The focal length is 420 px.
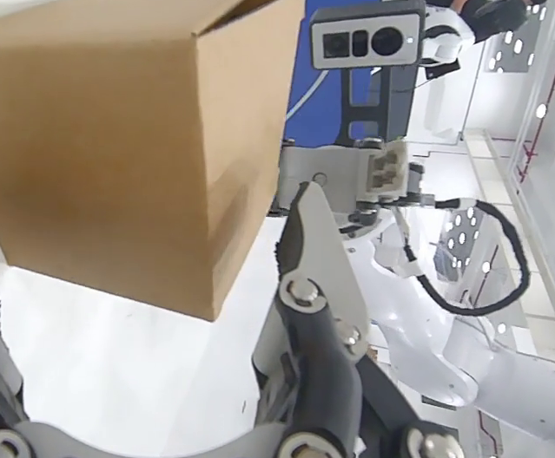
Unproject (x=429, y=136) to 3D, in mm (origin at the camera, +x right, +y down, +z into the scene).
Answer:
(2263, -1428, 7067)

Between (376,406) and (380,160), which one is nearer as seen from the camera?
(376,406)

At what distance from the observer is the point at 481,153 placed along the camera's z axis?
6924mm

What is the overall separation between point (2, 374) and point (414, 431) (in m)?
0.079

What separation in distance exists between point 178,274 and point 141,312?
0.164 metres

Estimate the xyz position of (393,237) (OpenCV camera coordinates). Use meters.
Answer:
(0.081, 0.005, 0.336)

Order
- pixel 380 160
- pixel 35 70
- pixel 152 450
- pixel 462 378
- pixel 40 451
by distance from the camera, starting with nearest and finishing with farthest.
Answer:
1. pixel 40 451
2. pixel 35 70
3. pixel 380 160
4. pixel 152 450
5. pixel 462 378

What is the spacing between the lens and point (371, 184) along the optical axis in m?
0.250

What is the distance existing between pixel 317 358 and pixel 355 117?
26.8 cm

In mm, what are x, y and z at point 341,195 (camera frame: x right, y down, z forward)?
(35, -20, 257)

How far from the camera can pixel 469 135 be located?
22.736ft

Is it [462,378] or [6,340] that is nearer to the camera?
[6,340]

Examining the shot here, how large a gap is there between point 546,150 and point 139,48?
308.66 inches

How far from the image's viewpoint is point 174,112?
0.266ft

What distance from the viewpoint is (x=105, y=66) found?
77mm

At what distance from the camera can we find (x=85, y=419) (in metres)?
0.208

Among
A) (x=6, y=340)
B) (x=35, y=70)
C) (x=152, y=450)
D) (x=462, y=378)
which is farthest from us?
(x=462, y=378)

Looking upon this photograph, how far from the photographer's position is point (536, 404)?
0.563m

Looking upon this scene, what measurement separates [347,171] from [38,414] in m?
0.202

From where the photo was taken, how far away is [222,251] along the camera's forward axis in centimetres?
11.3

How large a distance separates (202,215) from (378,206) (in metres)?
0.183

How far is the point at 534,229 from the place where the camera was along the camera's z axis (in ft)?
22.392

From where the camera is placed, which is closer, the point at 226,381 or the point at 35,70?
the point at 35,70
